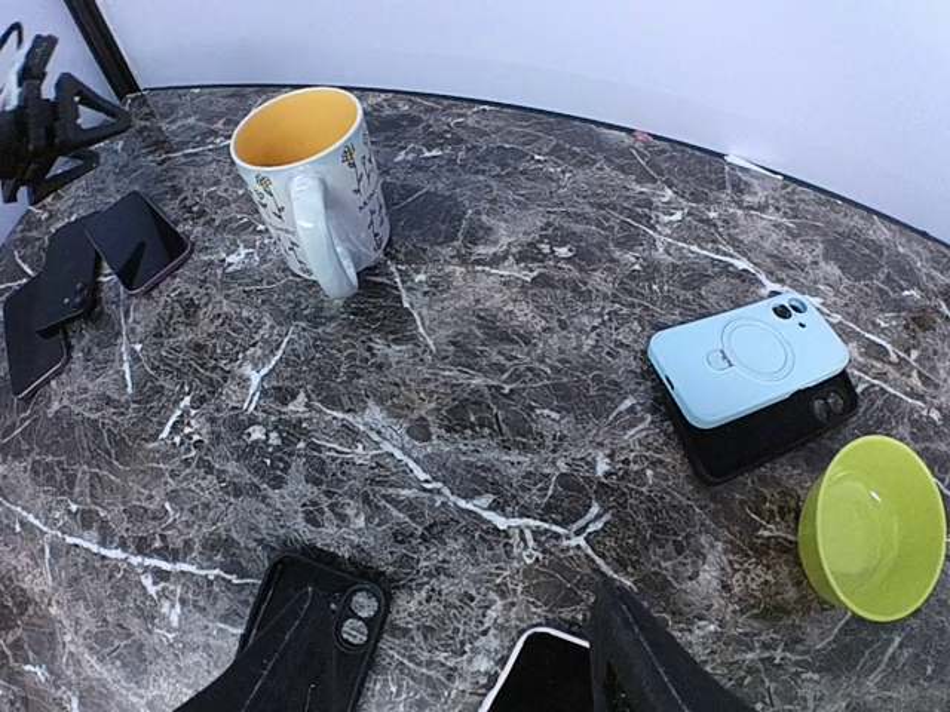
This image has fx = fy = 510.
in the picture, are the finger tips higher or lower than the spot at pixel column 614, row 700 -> Higher.
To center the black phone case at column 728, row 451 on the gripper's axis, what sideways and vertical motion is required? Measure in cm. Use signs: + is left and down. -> (-16.5, 8.8)
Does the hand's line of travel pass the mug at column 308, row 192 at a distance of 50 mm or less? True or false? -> False.
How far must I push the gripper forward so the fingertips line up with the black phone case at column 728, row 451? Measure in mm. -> 169
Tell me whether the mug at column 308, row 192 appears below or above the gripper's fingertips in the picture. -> Above.
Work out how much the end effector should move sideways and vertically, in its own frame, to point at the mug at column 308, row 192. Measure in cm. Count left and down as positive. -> (8.8, -5.6)
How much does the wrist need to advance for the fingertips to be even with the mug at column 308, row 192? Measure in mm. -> 220
